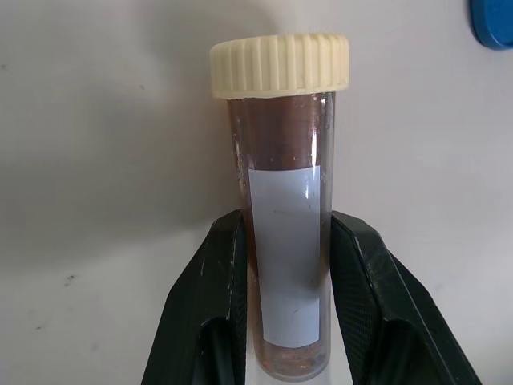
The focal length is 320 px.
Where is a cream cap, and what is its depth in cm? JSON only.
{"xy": [266, 67], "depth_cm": 6.7}
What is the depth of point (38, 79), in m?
0.078
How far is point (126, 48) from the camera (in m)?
0.082
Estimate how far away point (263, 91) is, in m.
0.069
